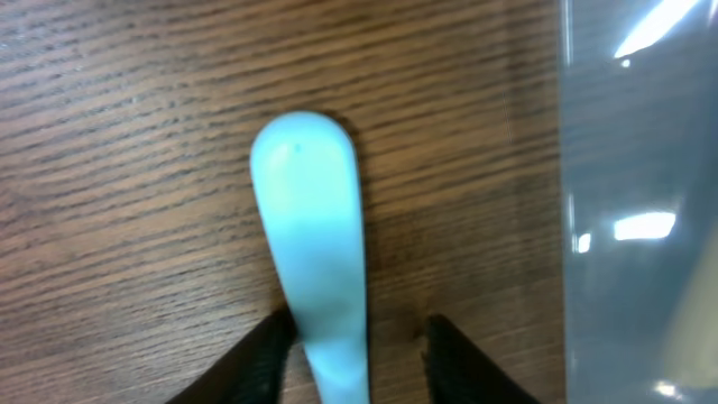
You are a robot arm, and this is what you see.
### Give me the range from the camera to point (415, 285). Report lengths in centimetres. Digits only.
9.9

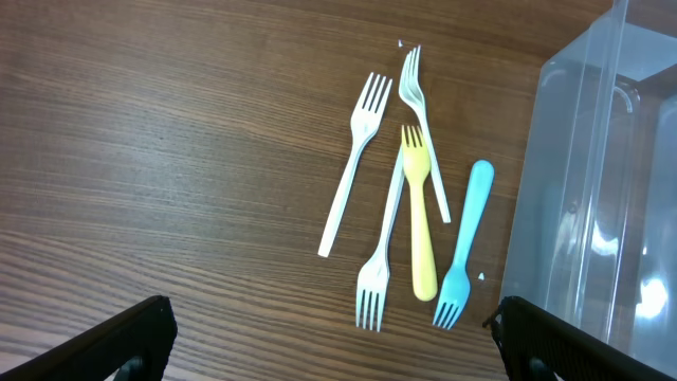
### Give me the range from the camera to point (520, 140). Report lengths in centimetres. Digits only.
32.9

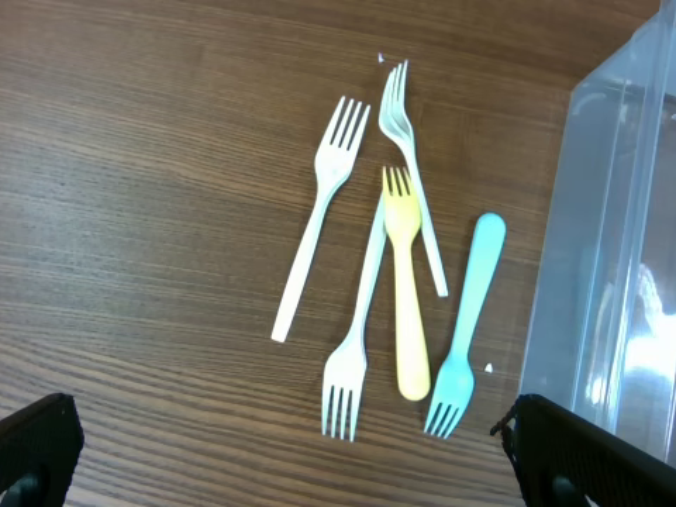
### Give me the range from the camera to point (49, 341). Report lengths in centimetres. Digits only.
27.4

